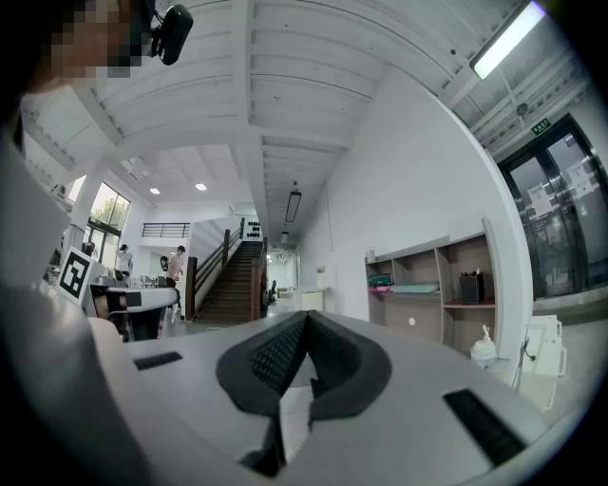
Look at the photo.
Say how far the spot at 302,198 is from the spot at 391,216. Report lengths in m.
Approximately 2.33 m.
What's the range from the camera to the spot at 321,162 (m)?
Approximately 2.09 m.
How far is it from the spot at 321,162 over to the spot at 299,135 (m)?
Approximately 0.75 m.
What is the distance between the camera and the spot at 299,135 (m)?
Approximately 1.41 m.
